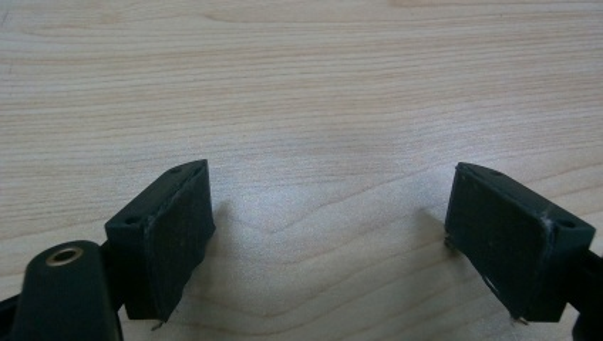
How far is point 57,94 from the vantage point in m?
0.13

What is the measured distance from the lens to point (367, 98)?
0.412 ft

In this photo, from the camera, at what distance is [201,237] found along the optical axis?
0.267ft

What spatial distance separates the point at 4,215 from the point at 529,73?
0.21 m

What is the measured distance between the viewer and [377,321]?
0.09 metres

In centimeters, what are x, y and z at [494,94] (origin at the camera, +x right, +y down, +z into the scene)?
(8.0, -3.2, 12.7)

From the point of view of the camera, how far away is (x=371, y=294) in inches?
3.62

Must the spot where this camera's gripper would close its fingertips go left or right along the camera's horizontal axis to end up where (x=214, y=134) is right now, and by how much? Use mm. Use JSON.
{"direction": "left", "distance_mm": 43}

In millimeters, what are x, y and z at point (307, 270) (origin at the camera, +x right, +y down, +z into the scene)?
(2, 31, 95)

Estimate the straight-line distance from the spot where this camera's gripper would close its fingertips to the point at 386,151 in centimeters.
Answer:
2.6

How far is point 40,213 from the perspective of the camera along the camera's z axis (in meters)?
0.10

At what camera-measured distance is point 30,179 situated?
0.357ft

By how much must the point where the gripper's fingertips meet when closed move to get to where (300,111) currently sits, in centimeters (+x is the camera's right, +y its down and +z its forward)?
(-1.0, -3.1, 0.9)

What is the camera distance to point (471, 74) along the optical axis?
0.433 feet

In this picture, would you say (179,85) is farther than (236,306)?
Yes

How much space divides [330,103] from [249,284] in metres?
0.07

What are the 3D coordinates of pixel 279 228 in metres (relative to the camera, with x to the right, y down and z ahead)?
(-0.007, 0.019, 0.101)

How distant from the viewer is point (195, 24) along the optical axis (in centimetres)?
14.6

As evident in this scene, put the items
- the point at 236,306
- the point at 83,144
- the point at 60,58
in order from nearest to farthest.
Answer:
the point at 236,306 → the point at 83,144 → the point at 60,58

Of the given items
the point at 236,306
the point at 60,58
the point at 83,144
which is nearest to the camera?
the point at 236,306

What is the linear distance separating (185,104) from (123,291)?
0.08 metres

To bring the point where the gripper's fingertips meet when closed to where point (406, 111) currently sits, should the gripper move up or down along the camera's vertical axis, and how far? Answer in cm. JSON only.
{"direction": "up", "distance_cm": 3.1}

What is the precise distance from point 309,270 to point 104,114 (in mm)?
100

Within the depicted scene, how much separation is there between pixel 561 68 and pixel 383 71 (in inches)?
3.09

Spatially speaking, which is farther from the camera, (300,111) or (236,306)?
(300,111)

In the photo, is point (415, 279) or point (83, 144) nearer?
point (415, 279)

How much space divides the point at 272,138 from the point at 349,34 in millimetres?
66
